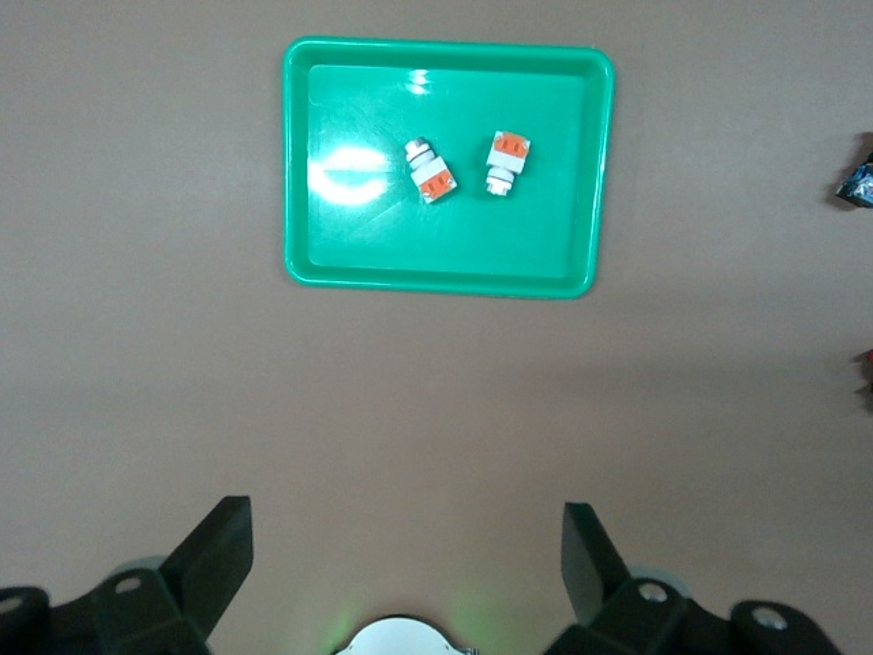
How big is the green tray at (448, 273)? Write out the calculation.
Real size ~ 33.8 cm
Opposite edges: (283, 162), (605, 174)
Size in the image = sqrt((605 - 283)**2 + (174 - 162)**2) = 322 px
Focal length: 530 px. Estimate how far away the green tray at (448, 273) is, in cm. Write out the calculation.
Depth = focal length * real size / size in the image = 530 * 33.8 / 322 = 55.6 cm
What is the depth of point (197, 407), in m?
0.635
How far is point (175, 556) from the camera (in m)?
0.117
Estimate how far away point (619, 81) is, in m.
0.552
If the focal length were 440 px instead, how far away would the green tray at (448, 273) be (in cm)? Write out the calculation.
Depth = focal length * real size / size in the image = 440 * 33.8 / 322 = 46.2 cm
